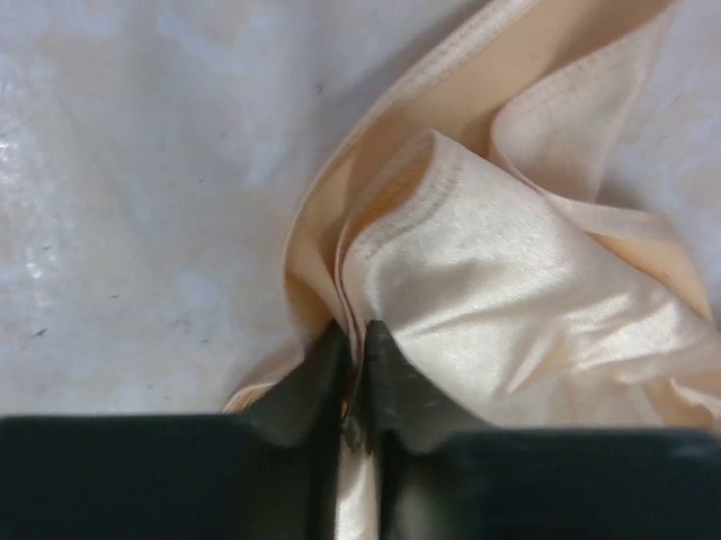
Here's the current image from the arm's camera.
Operator: Estimate how far from the lens the point at <100, 38> is. A rough figure will do.
Robot: 4 inches
Operator: What's the camera's distance to the point at <660, 35>? A rough figure will do.
Robot: 5 inches
Operator: camera to the point at <616, 73> distance pls
A rough figure will do.
Robot: 5 inches
Operator: Camera distance of the point at <442, 116>? A rough figure will do.
Robot: 5 inches
Operator: Give me the range from the camera to the point at <409, 156>. A rough figure will do.
Robot: 5 inches
Operator: Tell me the distance from the camera to the point at <526, 102>. A rough figure will do.
Robot: 5 inches
